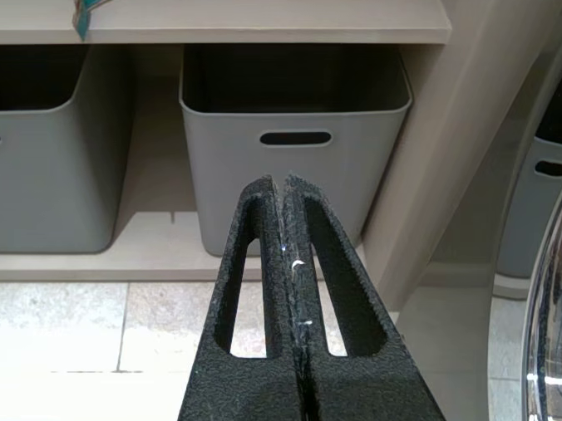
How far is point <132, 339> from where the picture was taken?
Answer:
0.772 m.
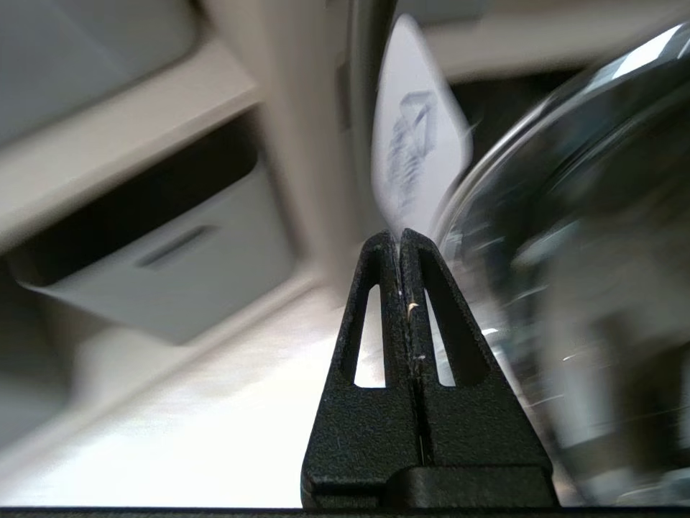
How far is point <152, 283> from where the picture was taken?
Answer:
0.524 m.
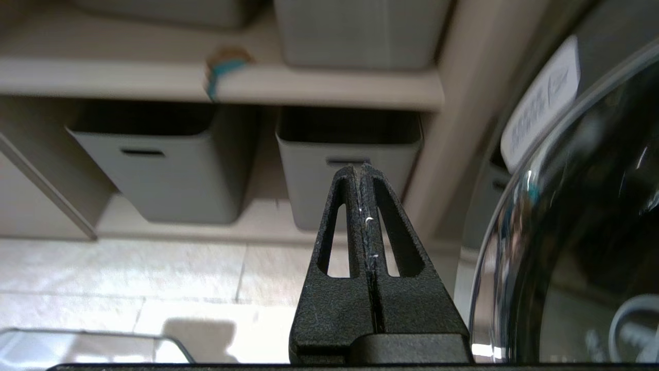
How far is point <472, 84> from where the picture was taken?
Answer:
0.398 m.
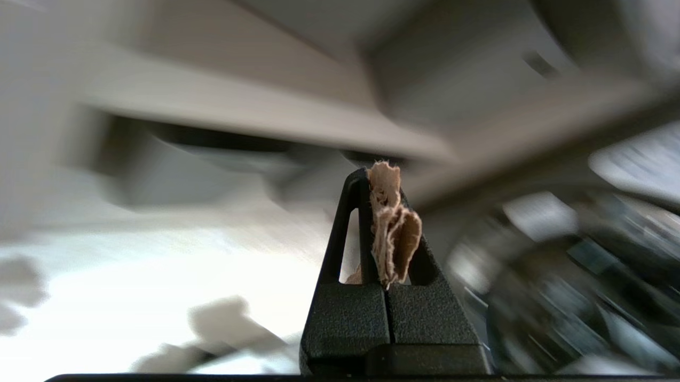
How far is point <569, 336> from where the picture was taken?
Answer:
0.682 m.
